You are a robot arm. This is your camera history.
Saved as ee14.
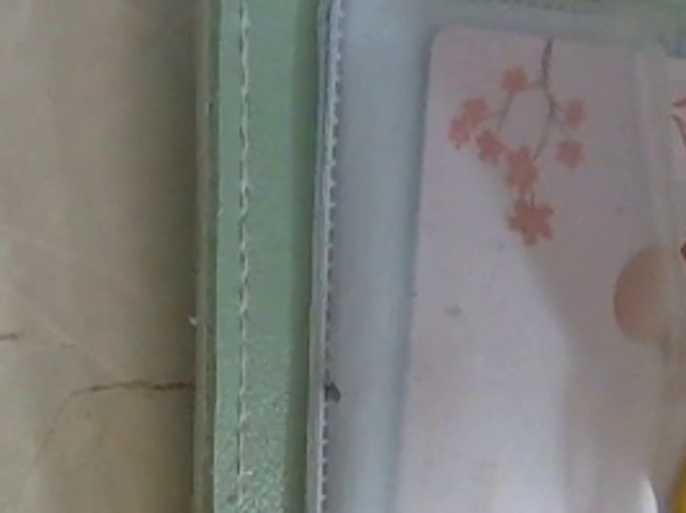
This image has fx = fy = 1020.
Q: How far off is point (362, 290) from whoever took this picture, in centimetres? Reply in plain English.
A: Approximately 10.8 centimetres.
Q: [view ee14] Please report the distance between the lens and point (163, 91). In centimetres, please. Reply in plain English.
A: Somewhere near 10.1 centimetres.
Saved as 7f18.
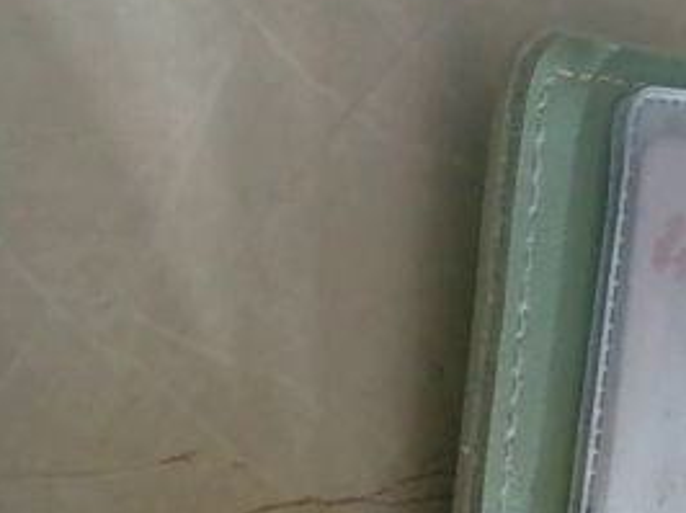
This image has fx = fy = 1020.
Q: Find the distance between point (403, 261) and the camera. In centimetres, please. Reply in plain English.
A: 9.2 centimetres.
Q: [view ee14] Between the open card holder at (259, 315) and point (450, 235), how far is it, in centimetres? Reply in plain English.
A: My estimate is 2.3 centimetres.
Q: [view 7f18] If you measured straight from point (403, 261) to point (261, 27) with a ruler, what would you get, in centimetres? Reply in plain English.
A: Best guess: 2.5 centimetres.
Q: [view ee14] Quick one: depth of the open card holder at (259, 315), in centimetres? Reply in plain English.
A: It's about 10.5 centimetres away.
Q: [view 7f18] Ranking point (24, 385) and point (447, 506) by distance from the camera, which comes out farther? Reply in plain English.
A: Point (447, 506) is more distant.
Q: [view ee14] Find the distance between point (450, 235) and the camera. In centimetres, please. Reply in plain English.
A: Looks like 11.1 centimetres.
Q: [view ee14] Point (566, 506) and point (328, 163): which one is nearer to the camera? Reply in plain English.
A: Point (328, 163) is in front.
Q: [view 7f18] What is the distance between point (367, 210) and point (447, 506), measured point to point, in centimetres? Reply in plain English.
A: I get 3.2 centimetres.
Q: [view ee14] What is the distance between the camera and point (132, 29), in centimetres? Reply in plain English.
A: Point (132, 29) sits about 9.8 centimetres away.
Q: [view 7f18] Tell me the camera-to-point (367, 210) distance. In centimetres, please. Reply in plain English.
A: Around 8.9 centimetres.
